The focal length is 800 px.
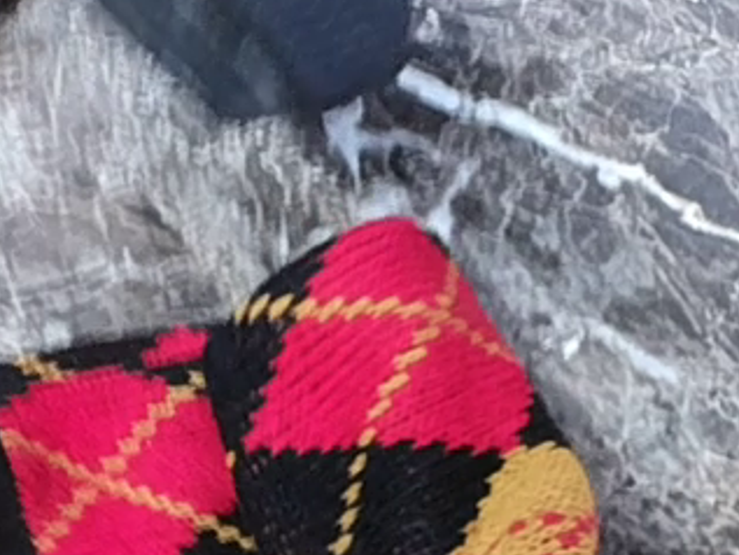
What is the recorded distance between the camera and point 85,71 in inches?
6.14

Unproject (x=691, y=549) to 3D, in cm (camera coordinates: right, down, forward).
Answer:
(5.0, 4.2, 11.2)

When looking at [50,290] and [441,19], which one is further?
[441,19]

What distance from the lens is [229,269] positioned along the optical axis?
13.5 centimetres

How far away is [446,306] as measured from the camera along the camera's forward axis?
0.099 m

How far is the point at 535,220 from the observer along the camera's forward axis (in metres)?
0.140

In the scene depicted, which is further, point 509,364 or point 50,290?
point 50,290

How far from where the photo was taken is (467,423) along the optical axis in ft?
0.298

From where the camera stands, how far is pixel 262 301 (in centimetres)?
10.5

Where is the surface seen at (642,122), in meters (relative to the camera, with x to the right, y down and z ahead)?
(0.054, -0.032, 0.151)

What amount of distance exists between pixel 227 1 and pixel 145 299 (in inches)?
2.83

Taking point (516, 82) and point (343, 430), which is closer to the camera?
point (343, 430)

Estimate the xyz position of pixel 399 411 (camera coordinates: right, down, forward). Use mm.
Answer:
(3, 15, 91)

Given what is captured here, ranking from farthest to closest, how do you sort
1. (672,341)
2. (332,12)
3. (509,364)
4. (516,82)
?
1. (516,82)
2. (672,341)
3. (509,364)
4. (332,12)

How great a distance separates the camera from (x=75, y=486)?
0.103m

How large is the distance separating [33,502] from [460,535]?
6.1cm

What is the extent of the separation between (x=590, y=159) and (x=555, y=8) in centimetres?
4.1

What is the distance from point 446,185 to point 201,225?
0.044 m

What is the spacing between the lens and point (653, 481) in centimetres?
11.8

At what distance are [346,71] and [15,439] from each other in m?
0.069

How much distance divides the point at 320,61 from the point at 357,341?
34 millimetres

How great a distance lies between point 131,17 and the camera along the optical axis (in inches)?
3.26

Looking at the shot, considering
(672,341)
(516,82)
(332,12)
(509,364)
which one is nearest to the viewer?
(332,12)
